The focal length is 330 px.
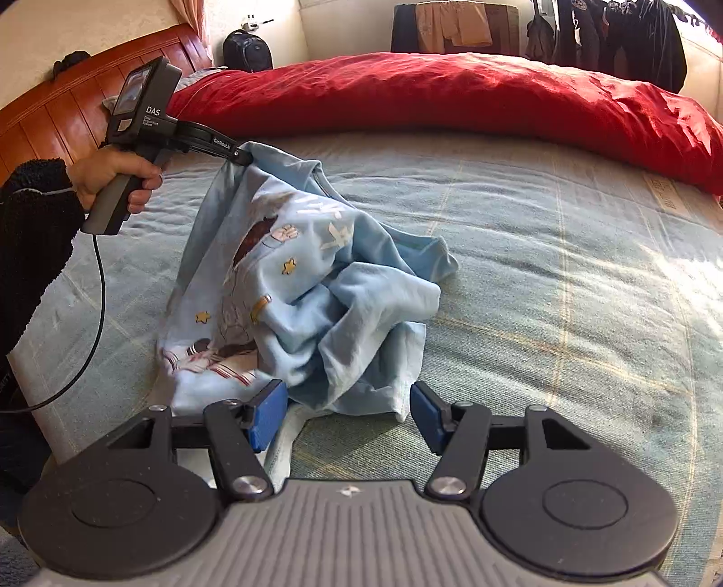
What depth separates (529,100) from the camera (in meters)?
0.479

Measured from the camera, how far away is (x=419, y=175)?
49.0 cm

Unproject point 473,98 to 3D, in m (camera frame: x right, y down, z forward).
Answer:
(0.242, -0.412, 0.528)

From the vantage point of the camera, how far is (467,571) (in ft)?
0.119

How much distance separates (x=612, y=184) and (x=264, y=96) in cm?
82.8

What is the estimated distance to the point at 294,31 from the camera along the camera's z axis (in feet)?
6.155

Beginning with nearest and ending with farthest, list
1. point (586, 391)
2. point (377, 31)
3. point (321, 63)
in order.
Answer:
1. point (586, 391)
2. point (321, 63)
3. point (377, 31)

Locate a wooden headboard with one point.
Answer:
[54, 117]

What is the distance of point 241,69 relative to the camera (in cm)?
147.1

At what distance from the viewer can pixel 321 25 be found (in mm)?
1890

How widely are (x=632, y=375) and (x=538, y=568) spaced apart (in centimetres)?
27.5

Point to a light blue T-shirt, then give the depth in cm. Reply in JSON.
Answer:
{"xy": [316, 289], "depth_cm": 20.3}

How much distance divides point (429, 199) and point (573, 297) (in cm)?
23.8

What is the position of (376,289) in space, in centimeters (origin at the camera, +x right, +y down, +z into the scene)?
(1.5, -1.2, 19.1)

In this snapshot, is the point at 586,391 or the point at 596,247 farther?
the point at 596,247

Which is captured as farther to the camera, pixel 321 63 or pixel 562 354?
pixel 321 63

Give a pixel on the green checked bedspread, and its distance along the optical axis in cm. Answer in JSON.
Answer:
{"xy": [565, 280], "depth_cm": 29.0}

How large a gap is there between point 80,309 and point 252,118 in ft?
2.082

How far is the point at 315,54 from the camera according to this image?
2.110 metres

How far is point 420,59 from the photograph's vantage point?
2.364ft
